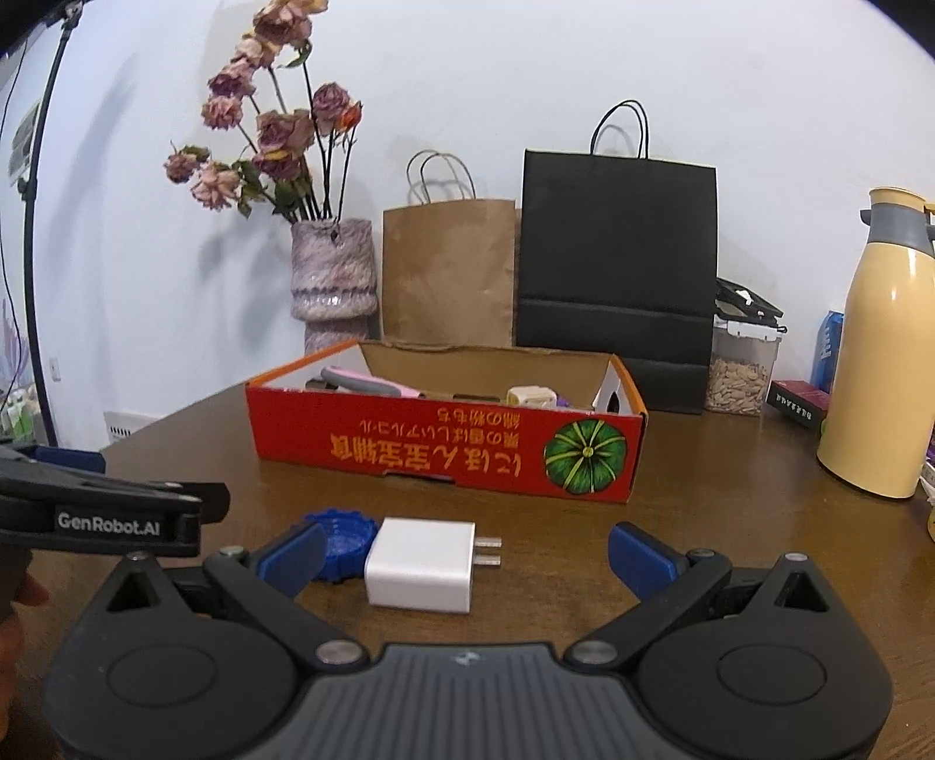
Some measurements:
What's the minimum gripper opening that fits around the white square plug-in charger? approx. 5.1 cm
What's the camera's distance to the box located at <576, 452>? approx. 29.7 cm
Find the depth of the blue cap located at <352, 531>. approx. 23.9 cm
